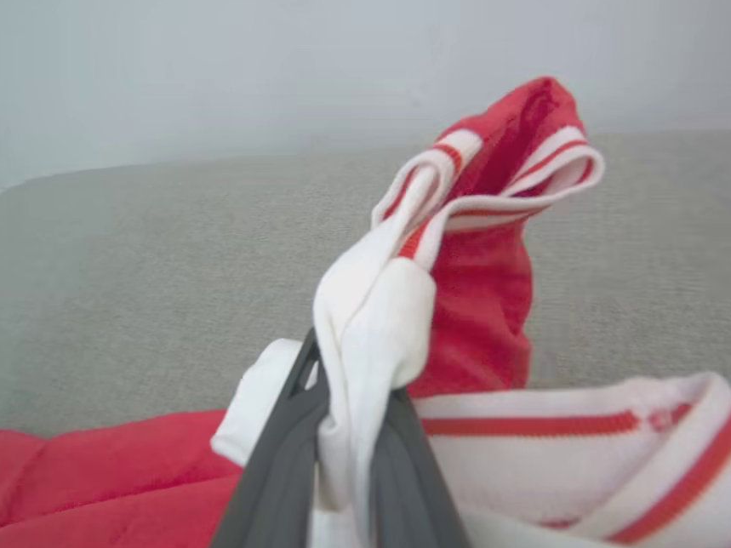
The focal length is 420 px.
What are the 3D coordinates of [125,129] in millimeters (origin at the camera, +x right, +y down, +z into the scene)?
(-419, -252, 711)

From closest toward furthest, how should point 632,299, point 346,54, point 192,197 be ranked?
point 632,299 < point 192,197 < point 346,54

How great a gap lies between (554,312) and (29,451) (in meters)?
0.29

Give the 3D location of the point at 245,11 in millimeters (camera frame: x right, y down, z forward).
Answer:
(-149, -326, 510)

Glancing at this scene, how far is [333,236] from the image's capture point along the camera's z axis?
0.995 feet

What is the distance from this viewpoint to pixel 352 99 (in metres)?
0.59

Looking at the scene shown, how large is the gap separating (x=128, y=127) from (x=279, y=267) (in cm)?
59.5

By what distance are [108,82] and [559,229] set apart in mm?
698

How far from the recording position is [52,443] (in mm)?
216

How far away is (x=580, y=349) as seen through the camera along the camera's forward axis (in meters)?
0.21

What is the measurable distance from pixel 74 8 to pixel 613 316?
728 millimetres

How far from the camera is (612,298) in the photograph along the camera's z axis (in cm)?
23.0

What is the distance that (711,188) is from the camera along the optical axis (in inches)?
10.45

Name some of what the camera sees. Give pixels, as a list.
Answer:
- red garment (488, 310)

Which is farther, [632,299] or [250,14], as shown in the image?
[250,14]

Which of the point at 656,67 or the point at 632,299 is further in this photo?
the point at 656,67

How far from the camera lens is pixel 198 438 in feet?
0.69

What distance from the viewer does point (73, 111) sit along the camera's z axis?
2.281 feet
